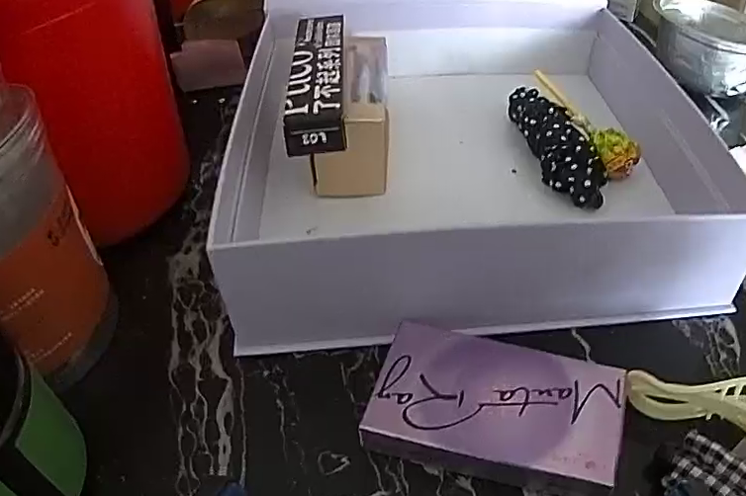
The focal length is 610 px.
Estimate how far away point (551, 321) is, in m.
0.25
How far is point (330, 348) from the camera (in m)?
0.24
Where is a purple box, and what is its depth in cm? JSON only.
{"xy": [513, 415], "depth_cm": 20.8}
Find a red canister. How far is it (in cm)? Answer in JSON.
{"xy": [68, 4], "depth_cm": 18.6}
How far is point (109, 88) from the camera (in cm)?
22.4
